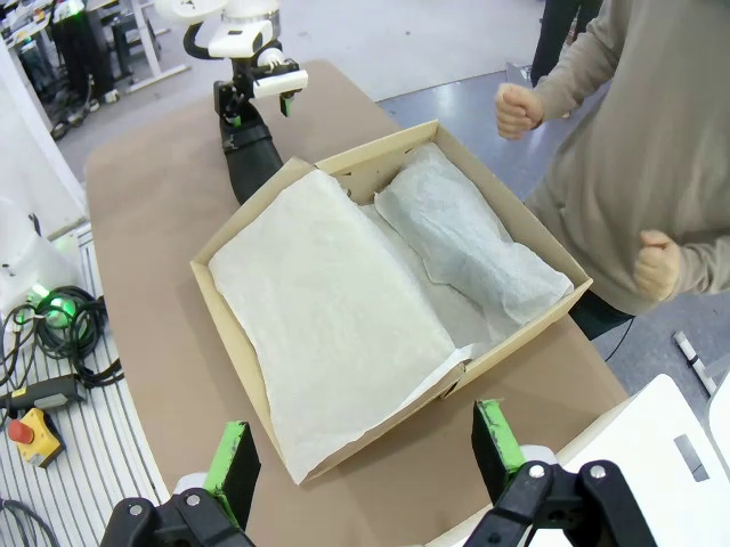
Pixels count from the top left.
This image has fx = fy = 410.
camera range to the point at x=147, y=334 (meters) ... 0.536
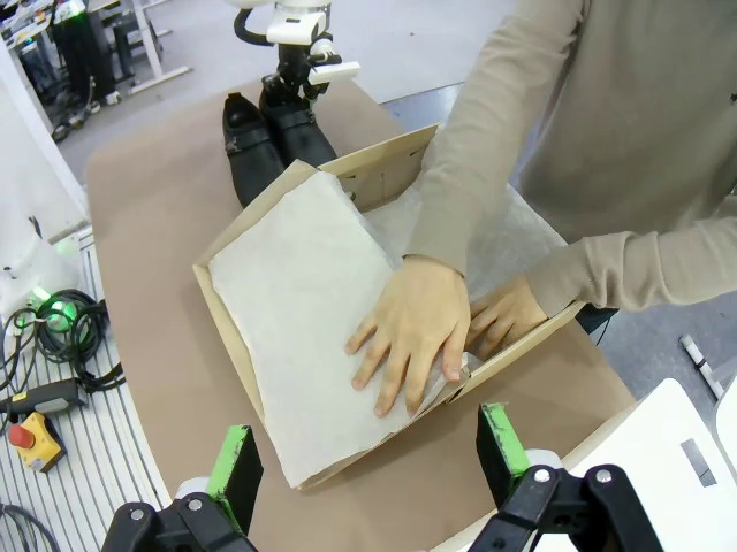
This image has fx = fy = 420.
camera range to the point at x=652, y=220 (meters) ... 0.486
